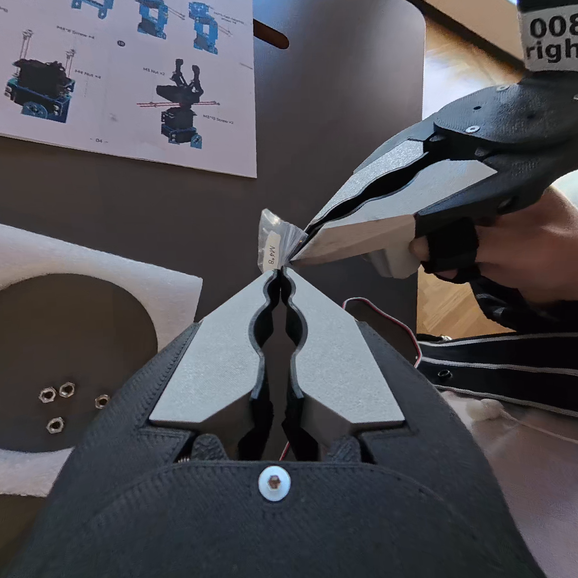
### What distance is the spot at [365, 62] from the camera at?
0.289 meters.

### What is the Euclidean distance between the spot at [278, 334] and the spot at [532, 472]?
0.162 meters.

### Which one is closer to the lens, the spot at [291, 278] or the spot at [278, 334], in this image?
The spot at [291, 278].

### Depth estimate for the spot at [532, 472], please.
0.150 meters.

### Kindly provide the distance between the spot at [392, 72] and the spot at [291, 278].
0.306 meters.

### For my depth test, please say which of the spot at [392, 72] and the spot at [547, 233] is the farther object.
The spot at [392, 72].

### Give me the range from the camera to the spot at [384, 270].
0.167 meters.

